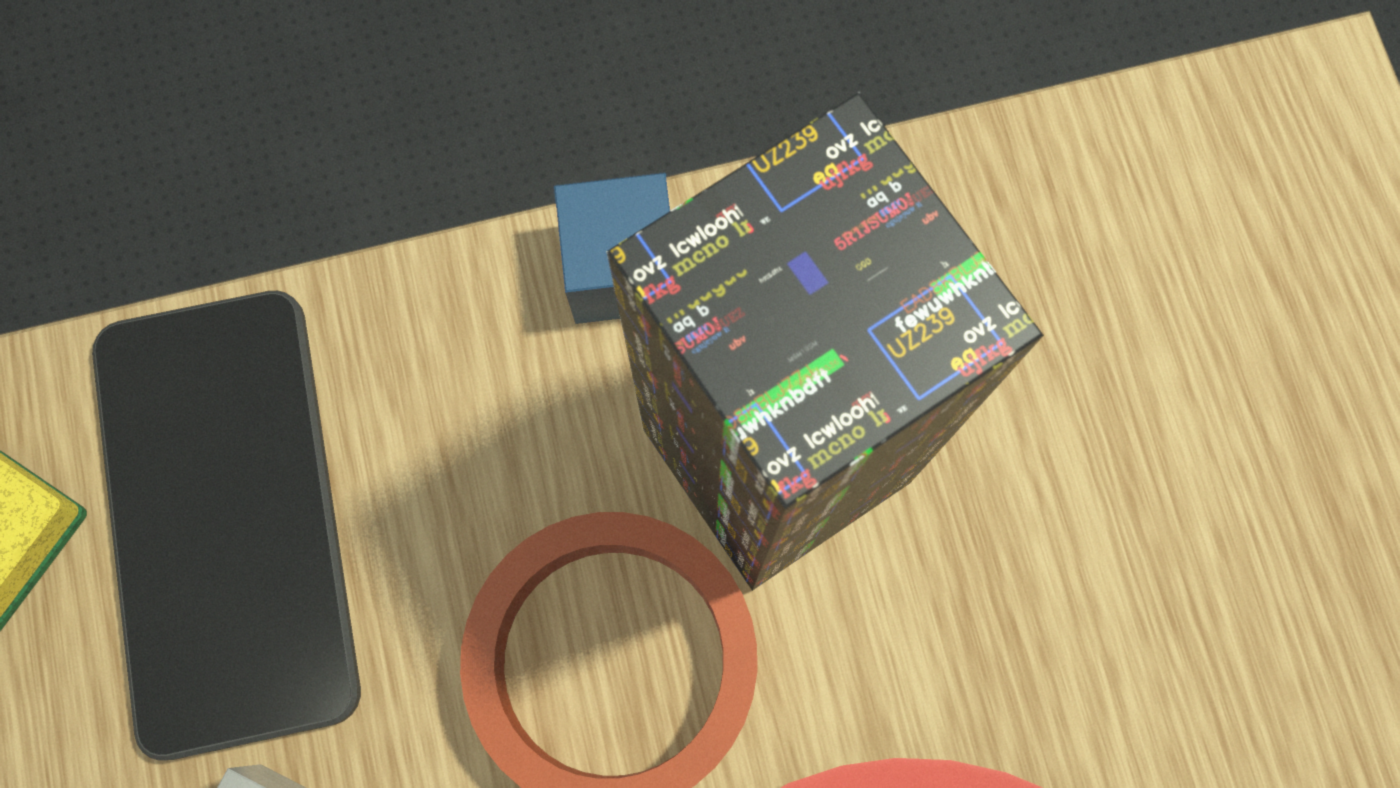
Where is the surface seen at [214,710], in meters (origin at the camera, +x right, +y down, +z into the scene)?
(-0.165, 0.107, 0.451)

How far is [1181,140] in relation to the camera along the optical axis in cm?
50.8

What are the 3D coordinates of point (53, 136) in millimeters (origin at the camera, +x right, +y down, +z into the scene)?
(-614, -245, 1264)

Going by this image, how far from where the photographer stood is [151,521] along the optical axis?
0.47 m

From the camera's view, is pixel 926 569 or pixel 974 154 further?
pixel 974 154

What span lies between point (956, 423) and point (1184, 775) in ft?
0.59

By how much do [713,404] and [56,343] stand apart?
1.035 ft

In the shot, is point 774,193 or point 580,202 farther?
point 580,202

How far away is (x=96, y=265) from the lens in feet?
4.05

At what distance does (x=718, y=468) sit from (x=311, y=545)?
0.19 m

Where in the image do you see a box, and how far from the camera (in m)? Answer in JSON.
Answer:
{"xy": [810, 336], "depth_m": 0.289}

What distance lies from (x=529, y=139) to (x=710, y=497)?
35.97 inches

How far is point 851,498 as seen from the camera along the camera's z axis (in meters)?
0.37

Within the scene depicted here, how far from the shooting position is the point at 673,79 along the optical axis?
127.7cm

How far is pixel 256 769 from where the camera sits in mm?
442

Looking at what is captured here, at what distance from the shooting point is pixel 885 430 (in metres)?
0.28

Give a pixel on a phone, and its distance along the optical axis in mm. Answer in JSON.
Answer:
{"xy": [223, 527], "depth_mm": 466}

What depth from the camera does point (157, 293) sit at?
1227 mm
